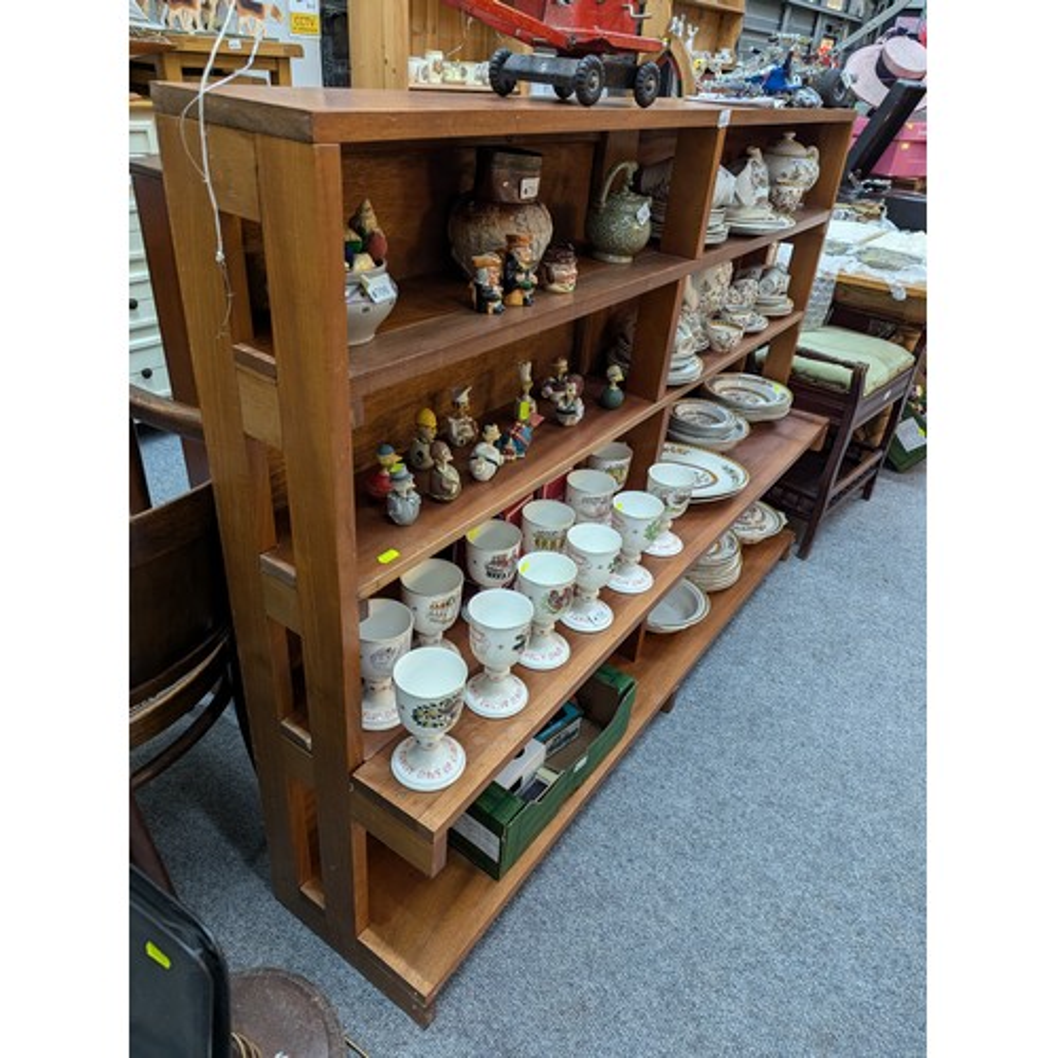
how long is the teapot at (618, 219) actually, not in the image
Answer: 15 cm.
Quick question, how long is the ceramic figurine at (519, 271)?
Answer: 9 cm.
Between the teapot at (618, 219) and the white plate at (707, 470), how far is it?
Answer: 73 cm.
